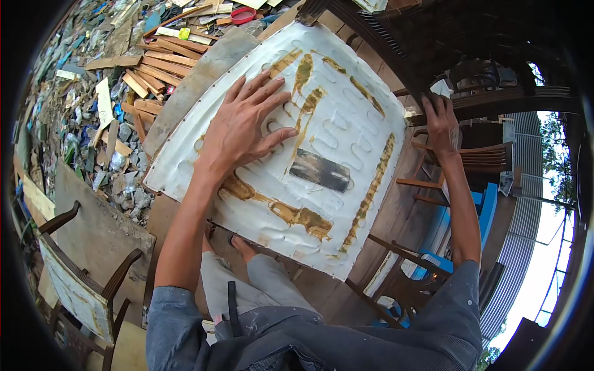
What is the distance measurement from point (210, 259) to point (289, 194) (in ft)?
1.663

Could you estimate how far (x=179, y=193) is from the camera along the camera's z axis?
0.266 meters

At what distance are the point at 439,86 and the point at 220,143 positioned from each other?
178.3 centimetres

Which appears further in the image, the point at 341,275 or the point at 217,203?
the point at 341,275

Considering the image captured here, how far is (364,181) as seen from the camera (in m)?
0.387

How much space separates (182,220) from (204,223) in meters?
0.034

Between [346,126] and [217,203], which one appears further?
[346,126]

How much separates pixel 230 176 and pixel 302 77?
8.37 inches

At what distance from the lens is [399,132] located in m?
0.433

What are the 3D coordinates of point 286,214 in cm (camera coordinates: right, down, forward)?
(-2.6, 5.8, 33.3)

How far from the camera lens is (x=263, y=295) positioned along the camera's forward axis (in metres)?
0.535

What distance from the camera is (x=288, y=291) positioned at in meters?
0.560

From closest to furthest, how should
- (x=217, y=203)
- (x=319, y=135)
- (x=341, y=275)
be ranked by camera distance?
(x=217, y=203)
(x=319, y=135)
(x=341, y=275)

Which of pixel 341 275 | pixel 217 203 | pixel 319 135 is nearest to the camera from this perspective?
pixel 217 203

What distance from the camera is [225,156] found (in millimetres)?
242

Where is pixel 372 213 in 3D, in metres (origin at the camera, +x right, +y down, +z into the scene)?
(0.165, 0.075, 0.421)

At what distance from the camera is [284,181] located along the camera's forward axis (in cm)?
31.8

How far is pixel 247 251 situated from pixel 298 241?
617 millimetres

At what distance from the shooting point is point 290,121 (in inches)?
12.19

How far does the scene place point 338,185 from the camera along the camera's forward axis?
1.158ft

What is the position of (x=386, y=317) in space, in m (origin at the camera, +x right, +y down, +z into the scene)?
(0.521, 0.842, 0.874)

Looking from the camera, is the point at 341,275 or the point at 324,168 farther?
the point at 341,275

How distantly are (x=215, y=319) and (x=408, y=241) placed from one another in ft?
7.245
